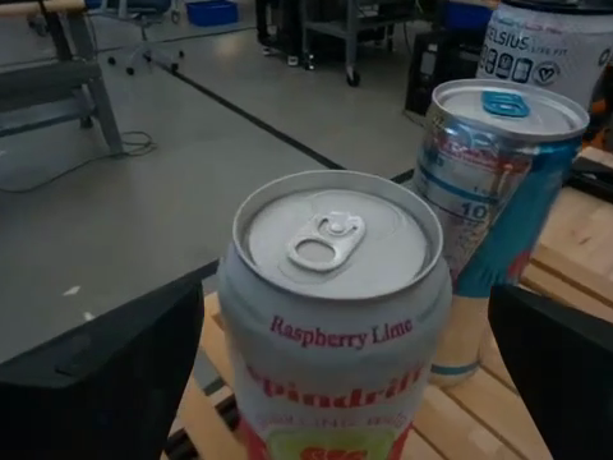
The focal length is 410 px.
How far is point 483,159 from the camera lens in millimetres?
130

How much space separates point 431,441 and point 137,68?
13.632 ft

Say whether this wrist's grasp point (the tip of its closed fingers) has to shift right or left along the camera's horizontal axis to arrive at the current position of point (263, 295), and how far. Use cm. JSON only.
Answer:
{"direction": "left", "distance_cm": 2.3}

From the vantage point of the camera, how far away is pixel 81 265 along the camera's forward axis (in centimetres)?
170.4

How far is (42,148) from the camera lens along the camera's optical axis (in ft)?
8.136

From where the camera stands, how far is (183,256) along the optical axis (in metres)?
1.767

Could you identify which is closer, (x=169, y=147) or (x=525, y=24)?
(x=525, y=24)

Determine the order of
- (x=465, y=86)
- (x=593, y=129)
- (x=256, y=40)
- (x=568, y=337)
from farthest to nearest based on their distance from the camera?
1. (x=256, y=40)
2. (x=593, y=129)
3. (x=465, y=86)
4. (x=568, y=337)

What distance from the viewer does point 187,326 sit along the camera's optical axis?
93 mm

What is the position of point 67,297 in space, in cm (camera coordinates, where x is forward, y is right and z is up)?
(156.2, -89.5, -25.1)

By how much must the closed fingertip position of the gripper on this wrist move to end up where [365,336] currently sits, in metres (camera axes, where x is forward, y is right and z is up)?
(-0.022, -0.001, -0.002)

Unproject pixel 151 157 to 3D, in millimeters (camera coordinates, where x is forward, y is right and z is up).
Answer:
(2433, -902, 420)

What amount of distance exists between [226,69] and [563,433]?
13.263ft

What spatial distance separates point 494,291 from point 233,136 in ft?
8.856

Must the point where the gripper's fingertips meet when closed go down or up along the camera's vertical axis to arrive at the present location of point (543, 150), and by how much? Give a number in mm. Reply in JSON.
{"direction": "up", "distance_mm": 45}

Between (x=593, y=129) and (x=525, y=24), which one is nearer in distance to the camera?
(x=525, y=24)

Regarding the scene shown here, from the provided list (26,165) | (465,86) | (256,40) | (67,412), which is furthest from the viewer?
(256,40)

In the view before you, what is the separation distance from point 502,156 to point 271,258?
0.081m

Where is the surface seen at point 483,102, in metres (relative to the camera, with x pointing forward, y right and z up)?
(0.145, 0.063, 0.045)

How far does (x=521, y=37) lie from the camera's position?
0.179m

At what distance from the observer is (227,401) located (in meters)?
0.199

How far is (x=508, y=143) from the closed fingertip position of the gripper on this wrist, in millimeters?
70

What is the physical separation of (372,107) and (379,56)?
1370 millimetres

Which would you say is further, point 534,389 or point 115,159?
point 115,159

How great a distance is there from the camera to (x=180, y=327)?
90 millimetres

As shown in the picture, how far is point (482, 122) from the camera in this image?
0.127 metres

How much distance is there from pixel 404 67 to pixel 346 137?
1751mm
